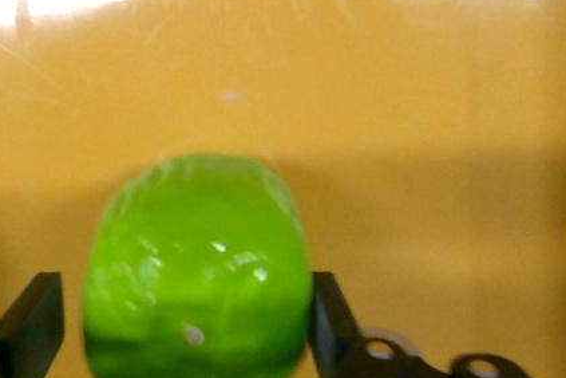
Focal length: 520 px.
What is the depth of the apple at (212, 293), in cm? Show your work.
Physical size ≈ 5.8 cm
Endpoints: (84, 293), (311, 293)
Size in the image = 311 - 84 = 227 px
Distance from the camera = focal length × physical size / size in the image = 520 × 5.8 / 227 = 13.3 cm
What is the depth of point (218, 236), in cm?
12.7
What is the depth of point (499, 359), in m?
0.104
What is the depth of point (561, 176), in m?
0.182
